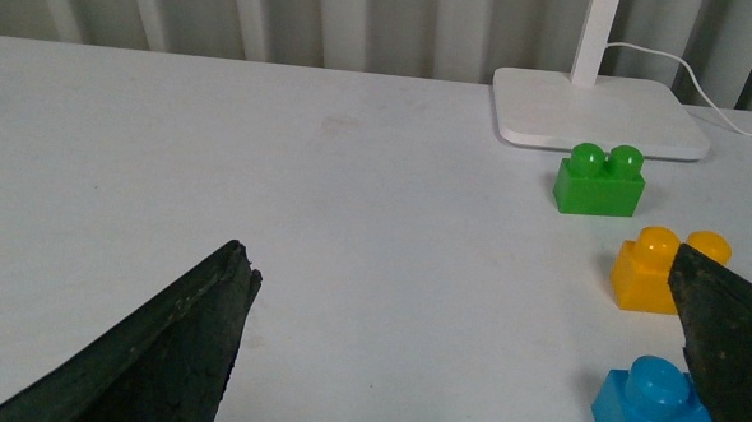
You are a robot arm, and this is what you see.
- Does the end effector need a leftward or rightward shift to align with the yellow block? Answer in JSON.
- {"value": "right"}
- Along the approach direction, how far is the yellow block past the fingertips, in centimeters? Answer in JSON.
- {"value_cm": 17.4}
